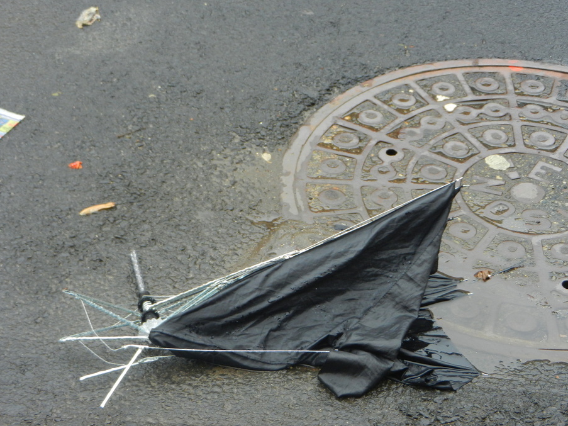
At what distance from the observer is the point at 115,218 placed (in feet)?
12.9

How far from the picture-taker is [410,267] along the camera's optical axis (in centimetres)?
324

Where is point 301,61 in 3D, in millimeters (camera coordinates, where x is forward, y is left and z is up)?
(5060, -139, 1189)

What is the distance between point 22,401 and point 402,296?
185 centimetres

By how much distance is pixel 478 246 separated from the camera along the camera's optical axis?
147 inches

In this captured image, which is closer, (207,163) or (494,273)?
(494,273)

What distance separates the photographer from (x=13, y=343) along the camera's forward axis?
3223 millimetres

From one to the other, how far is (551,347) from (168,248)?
2.13m

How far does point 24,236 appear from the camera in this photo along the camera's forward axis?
3.80 meters

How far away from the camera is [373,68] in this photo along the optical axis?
5011 mm

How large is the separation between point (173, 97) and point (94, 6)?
1544 millimetres

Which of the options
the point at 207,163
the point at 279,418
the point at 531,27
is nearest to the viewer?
the point at 279,418

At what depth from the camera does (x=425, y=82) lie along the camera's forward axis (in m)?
4.89

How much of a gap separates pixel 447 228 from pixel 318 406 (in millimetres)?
1459

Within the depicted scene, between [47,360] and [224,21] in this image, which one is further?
[224,21]

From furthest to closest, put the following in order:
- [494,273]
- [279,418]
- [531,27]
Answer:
[531,27] → [494,273] → [279,418]

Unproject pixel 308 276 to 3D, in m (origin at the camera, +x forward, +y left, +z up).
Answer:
(3.17, -0.12, -0.31)

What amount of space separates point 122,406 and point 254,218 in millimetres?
1431

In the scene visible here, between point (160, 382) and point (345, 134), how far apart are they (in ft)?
7.33

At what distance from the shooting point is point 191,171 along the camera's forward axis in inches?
167

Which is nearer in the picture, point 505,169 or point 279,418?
point 279,418

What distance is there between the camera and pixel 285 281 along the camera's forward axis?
316 centimetres

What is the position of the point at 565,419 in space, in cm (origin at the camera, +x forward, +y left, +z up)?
(289, -126, -93)
